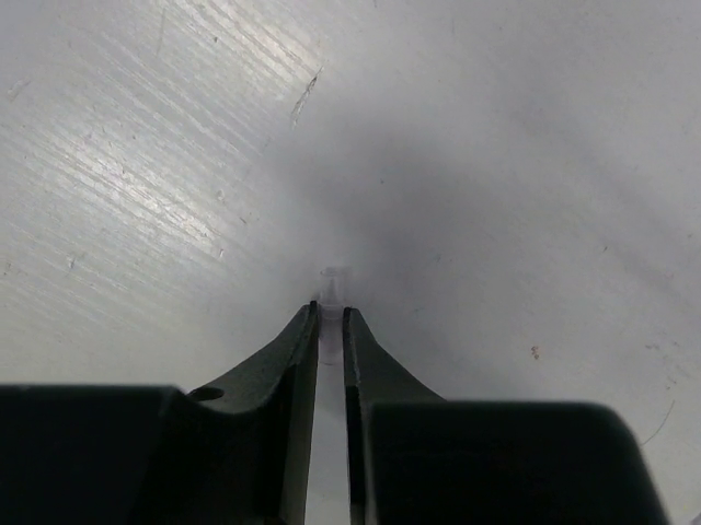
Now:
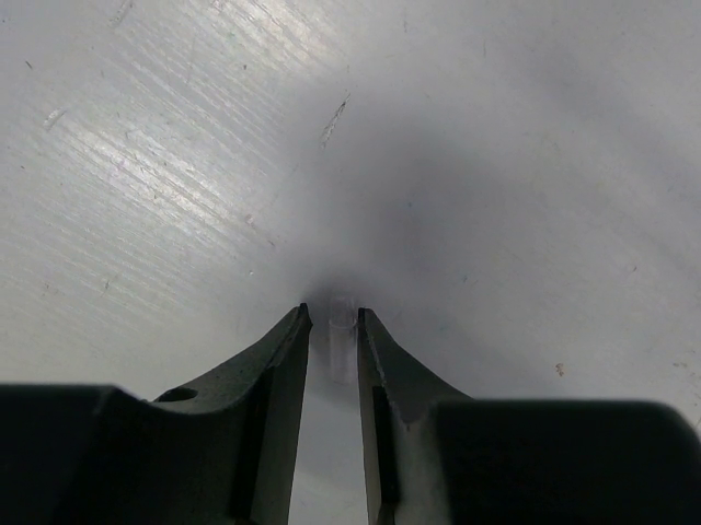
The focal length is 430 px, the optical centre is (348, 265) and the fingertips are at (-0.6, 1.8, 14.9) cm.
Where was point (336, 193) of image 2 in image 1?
[308, 169]
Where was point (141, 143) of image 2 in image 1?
[110, 116]
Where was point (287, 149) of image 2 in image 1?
[258, 124]
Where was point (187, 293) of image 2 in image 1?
[157, 273]
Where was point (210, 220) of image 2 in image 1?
[180, 196]
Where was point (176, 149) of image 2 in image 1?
[145, 122]
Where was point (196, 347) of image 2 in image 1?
[166, 330]
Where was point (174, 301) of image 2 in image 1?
[143, 281]
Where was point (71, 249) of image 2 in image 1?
[35, 226]
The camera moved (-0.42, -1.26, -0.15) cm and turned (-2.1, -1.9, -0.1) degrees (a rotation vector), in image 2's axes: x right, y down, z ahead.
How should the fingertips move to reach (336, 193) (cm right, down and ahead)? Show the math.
In image 1: (308, 169)
Lens distortion: small
Corrected for the turn = (308, 169) rotated by (2.1, 1.9, 0.1) degrees = (322, 153)
Shift in y = 153 - 193 = -40 px
Pixels from centre = 153 - 265 = -112 px
Depth = (focal length · move down - pixels from centre · move ahead) / shift = (430 · (-1.26) - (-112) · (-0.15)) / (-40) = (-541.8 - 16.8) / (-40) = -558.6 / (-40) = 14.0 cm
Right of the camera = (x - centre x) · depth / focal length = (336 - 348) · 14.0 / 430 = -0.4 cm
Down from the camera = (y - centre y) · depth / focal length = (193 - 265) · 14.0 / 430 = -2.3 cm
Offset = (right, down, depth) - fingertips = (-0.4, -2.3, 14.0) - (-0.6, 1.8, 14.9) = (0.2, -4.1, -0.9) cm
Would the fingertips close on that exact spot? no
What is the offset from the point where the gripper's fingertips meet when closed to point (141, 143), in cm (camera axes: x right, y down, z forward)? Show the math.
In image 1: (110, 116)
Lens distortion: small
Corrected for the turn = (110, 116) rotated by (2.1, 1.9, 0.1) degrees = (126, 101)
Shift in y = 101 - 143 = -42 px
Pixels from centre = 101 - 265 = -164 px
Depth = (focal length · move down - pixels from centre · move ahead) / shift = (430 · (-1.26) - (-164) · (-0.15)) / (-42) = (-541.8 - 24.6) / (-42) = -566.4 / (-42) = 13.5 cm
Right of the camera = (x - centre x) · depth / focal length = (141 - 348) · 13.5 / 430 = -6.5 cm
Down from the camera = (y - centre y) · depth / focal length = (143 - 265) · 13.5 / 430 = -3.8 cm
Offset = (right, down, depth) - fingertips = (-6.5, -3.8, 13.5) - (-0.6, 1.8, 14.9) = (-5.9, -5.6, -1.4) cm
Would the fingertips close on that exact spot? no
